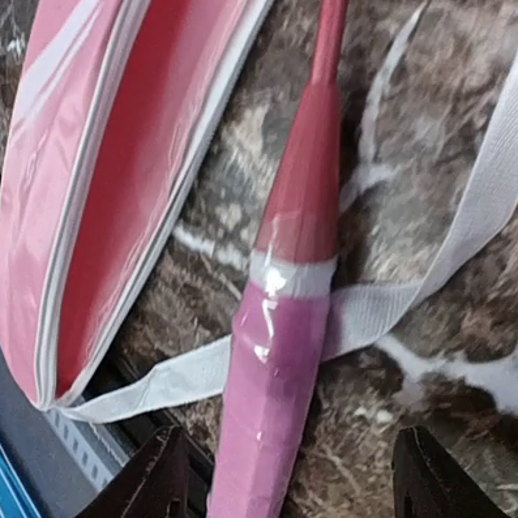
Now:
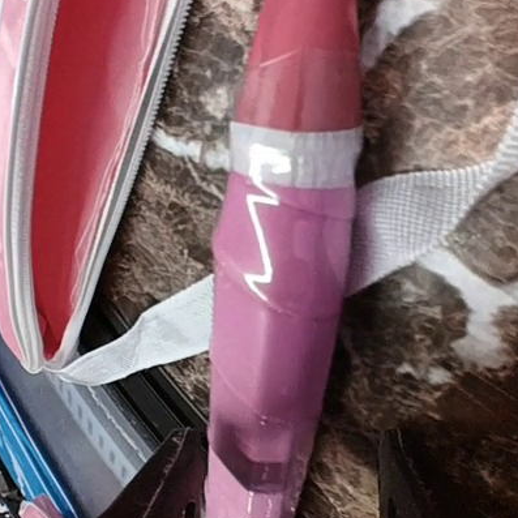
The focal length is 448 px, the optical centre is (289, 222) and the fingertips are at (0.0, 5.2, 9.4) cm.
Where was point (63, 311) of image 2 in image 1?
[78, 360]
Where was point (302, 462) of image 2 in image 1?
[284, 482]
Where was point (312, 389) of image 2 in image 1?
[296, 426]
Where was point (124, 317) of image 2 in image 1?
[132, 367]
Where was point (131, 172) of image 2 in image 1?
[153, 257]
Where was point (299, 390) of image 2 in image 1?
[287, 427]
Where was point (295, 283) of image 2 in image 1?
[289, 357]
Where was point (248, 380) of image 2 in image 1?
[254, 420]
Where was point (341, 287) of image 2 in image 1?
[318, 358]
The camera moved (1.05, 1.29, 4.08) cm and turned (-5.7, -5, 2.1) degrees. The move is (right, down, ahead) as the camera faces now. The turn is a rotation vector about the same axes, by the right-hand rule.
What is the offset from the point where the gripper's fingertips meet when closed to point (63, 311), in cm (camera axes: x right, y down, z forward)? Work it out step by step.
Same point in image 1: (78, 360)
Lens distortion: significant, but it mostly cancels in the depth
Corrected for the turn = (78, 360) rotated by (5.7, 5, -2.1) degrees = (133, 315)
Disparity in x = 133 - 63 = 70 px
Pixels from centre = 133 - 289 = -156 px
Depth = (focal length * move right - pixels from centre * move ahead) / disparity = (448 * 1.05 - (-156) * 4.08) / 70 = (470.4 - (-636.48)) / 70 = 1106.88 / 70 = 15.8 cm
Right of the camera: about -8.8 cm
Down from the camera: about 3.5 cm
From the fingertips = (right, down, depth) - fingertips = (-8.8, 3.5, 15.8) - (0.0, 5.2, 9.4) = (-8.8, -1.7, 6.4) cm
Between the fingers? no
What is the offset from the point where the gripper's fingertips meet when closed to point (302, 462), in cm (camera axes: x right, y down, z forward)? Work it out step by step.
Same point in image 1: (284, 482)
Lens distortion: too large to triangulate
Depth by eye: about 9.6 cm
Right of the camera: about 0.3 cm
Down from the camera: about 5.7 cm
From the fingertips = (right, down, depth) - fingertips = (0.3, 5.7, 9.6) - (0.0, 5.2, 9.4) = (0.3, 0.5, 0.2) cm
Between the fingers? yes
